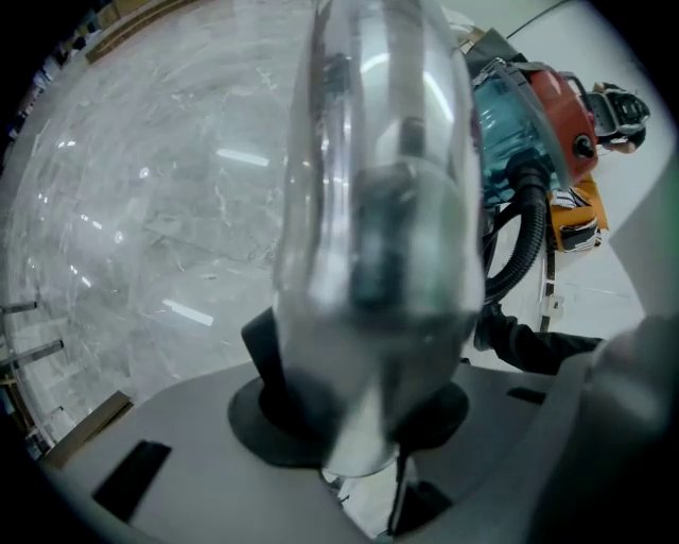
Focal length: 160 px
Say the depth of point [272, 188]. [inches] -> 11.3 in
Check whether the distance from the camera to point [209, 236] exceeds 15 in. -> no
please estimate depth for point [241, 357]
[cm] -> 27.5 cm
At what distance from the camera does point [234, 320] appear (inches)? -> 10.8 in
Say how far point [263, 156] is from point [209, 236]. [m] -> 0.200 m
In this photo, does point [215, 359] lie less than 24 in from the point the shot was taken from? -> yes
